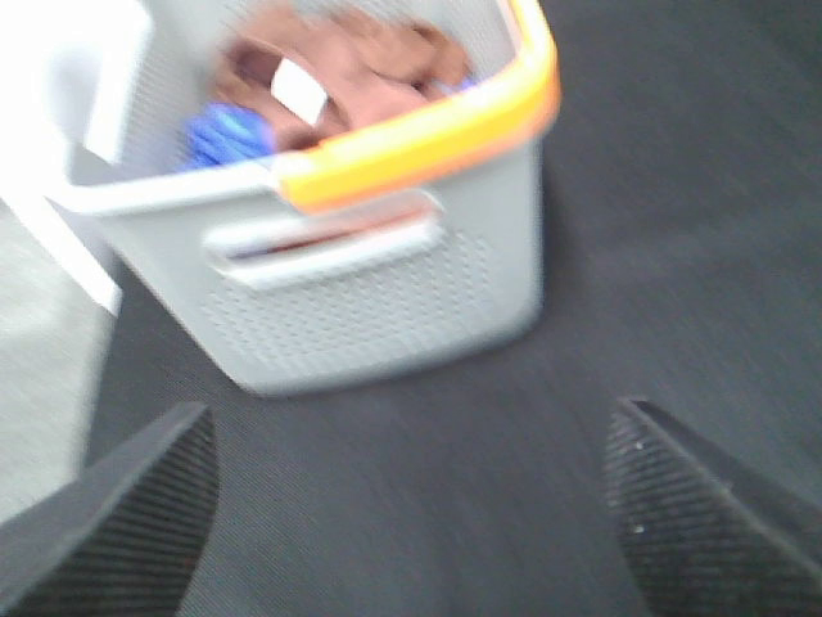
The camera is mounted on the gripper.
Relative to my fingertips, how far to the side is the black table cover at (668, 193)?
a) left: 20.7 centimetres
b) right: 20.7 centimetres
b
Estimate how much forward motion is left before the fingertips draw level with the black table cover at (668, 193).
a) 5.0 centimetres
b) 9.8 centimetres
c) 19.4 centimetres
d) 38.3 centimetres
d
